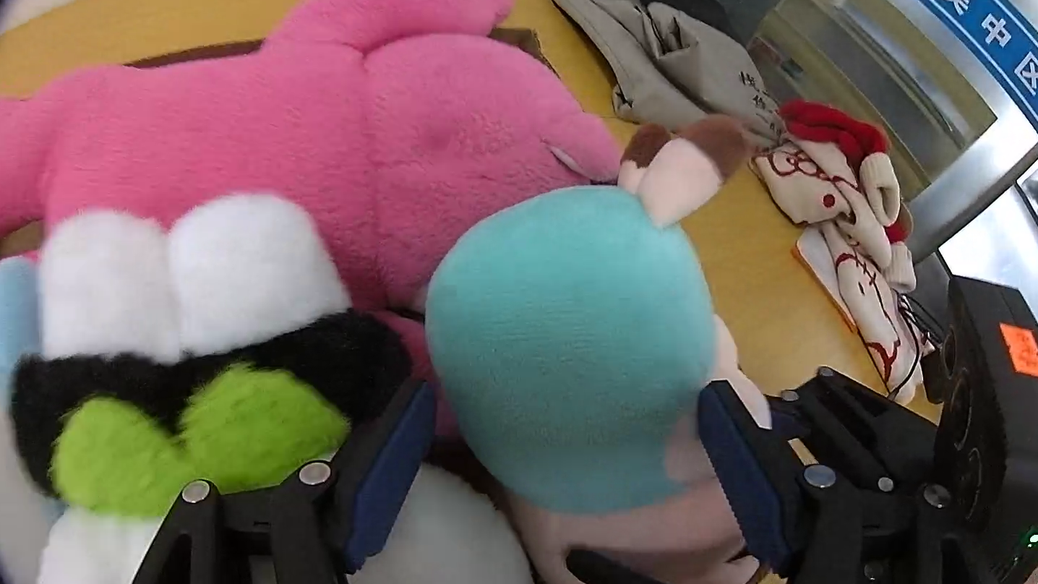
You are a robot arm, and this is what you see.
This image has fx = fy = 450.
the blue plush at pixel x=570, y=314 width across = 9 cm
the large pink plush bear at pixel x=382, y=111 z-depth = 15 cm
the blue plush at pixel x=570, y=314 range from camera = 12 cm
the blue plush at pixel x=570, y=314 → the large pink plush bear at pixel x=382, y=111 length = 11 cm
